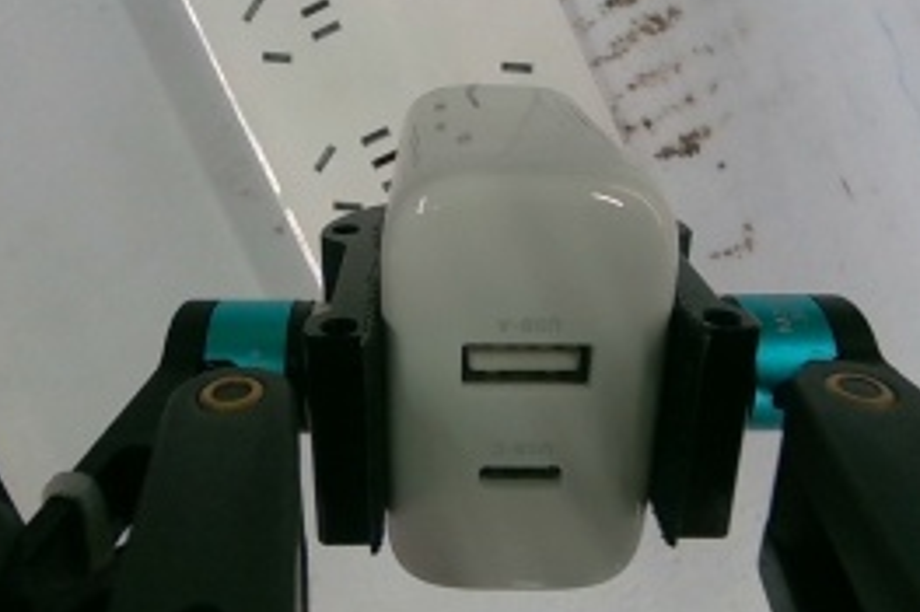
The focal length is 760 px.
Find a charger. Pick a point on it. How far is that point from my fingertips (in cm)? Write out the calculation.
Where the fingertips would meet: pixel (478, 267), depth ≈ 11.2 cm
Charger: pixel (529, 229), depth ≈ 7.7 cm
Ahead = object depth - fingertip depth = 7.7 - 11.2 = -3.5 cm
Right of the fingertips ≈ 0.2 cm
Down from the fingertips ≈ -0.6 cm
Distance = sqrt(ahead^2 + right^2 + down^2) = sqrt((-3.5)^2 + 0.2^2 + (-0.6)^2) = 3.6 cm
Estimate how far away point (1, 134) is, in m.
0.230
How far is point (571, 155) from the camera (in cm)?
8.1
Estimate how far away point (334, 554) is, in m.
0.239
